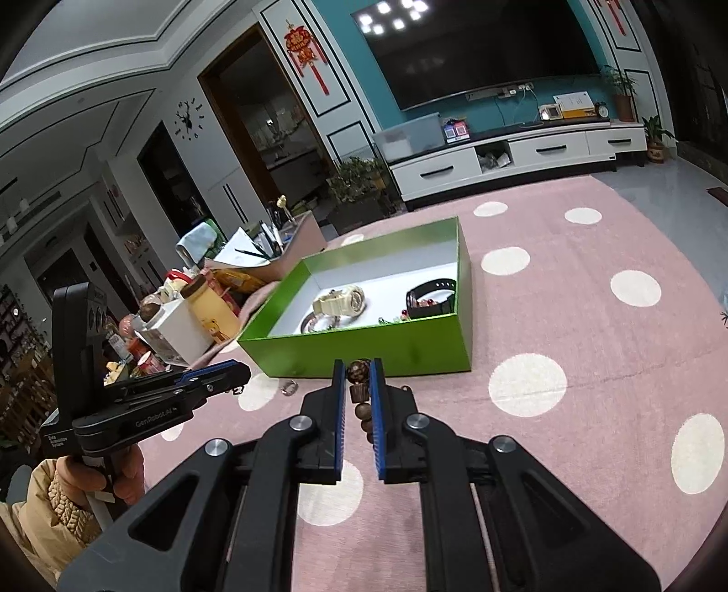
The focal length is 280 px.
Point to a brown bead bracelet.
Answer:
[359, 397]

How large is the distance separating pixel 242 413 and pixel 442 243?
1.201 feet

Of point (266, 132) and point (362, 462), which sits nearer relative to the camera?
point (362, 462)

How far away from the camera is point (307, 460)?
66 millimetres

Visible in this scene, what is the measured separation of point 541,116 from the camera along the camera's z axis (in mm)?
1414

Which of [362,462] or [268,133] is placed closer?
[362,462]

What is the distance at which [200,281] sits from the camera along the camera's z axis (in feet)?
1.565

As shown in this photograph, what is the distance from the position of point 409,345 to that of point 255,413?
221 millimetres

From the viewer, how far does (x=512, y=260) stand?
35.4 centimetres

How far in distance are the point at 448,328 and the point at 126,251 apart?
4980mm

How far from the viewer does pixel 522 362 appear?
0.748 ft

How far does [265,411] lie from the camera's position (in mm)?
318

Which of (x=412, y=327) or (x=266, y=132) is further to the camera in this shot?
(x=266, y=132)

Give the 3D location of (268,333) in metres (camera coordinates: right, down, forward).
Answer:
(-0.137, 0.054, 0.389)

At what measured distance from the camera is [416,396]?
0.834 ft

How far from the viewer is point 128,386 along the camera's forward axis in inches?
6.22

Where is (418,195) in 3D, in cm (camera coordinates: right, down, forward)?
(38.5, -70.7, 187.1)

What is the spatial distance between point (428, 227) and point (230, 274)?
0.436 m
